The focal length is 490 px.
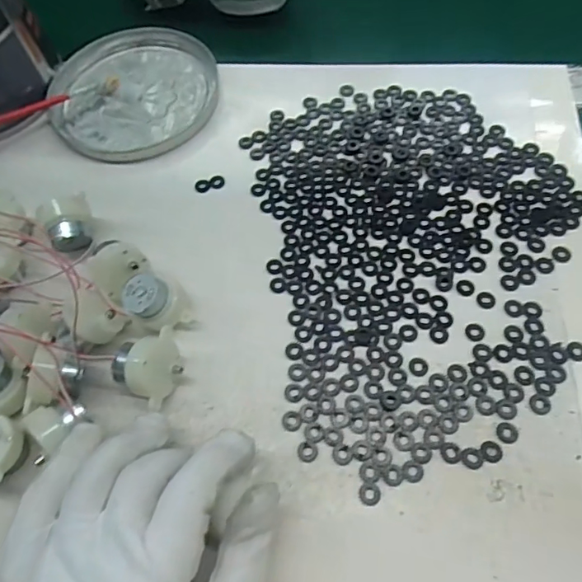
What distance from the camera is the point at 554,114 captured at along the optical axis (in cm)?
34.8

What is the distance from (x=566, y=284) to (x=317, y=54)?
79.2 cm

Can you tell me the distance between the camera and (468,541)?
233 millimetres

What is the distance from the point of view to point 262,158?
351mm

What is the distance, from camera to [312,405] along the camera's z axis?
26.7cm

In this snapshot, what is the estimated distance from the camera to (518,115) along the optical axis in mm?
350

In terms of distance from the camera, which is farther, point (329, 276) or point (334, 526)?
point (329, 276)

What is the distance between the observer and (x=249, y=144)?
358mm

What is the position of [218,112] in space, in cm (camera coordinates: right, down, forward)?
(-5.6, -13.7, 37.9)

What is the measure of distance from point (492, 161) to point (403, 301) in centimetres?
12.5

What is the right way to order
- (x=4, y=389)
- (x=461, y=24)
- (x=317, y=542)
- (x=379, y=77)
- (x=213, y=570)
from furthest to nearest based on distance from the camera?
1. (x=461, y=24)
2. (x=379, y=77)
3. (x=4, y=389)
4. (x=317, y=542)
5. (x=213, y=570)

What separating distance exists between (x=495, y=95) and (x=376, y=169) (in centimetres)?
11.1

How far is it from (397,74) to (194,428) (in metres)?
0.297

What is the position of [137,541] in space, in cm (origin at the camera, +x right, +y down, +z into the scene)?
(-6.2, 10.1, 19.8)

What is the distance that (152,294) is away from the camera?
275mm

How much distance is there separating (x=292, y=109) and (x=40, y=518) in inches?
11.90

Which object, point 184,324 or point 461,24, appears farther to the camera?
point 461,24

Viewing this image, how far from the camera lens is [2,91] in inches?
14.65

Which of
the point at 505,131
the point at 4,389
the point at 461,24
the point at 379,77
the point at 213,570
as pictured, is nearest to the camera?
the point at 213,570

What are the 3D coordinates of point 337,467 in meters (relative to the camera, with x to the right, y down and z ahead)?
(0.024, 0.090, 0.252)

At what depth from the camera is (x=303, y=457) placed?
0.256 meters

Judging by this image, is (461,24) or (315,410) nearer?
(315,410)

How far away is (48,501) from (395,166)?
0.914 feet
